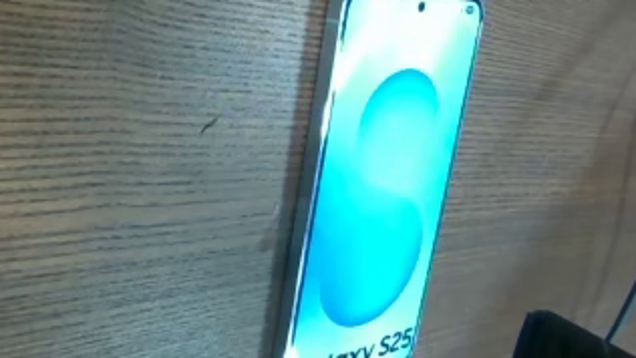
The depth of point [35, 256] is 15.4cm.
A straight line from point [357, 290] to point [369, 356] would be 3.3cm long.
Measured from the camera, point [268, 43] is 18.5cm away.
